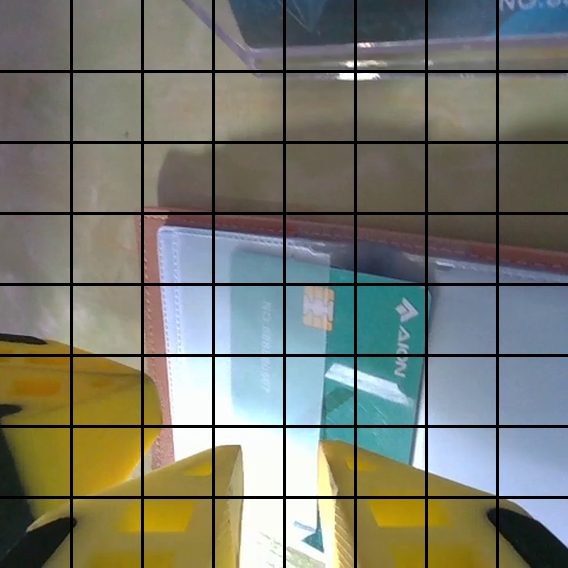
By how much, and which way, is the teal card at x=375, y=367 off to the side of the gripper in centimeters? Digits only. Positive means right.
2.3
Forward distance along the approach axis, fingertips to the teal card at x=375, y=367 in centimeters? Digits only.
2.4
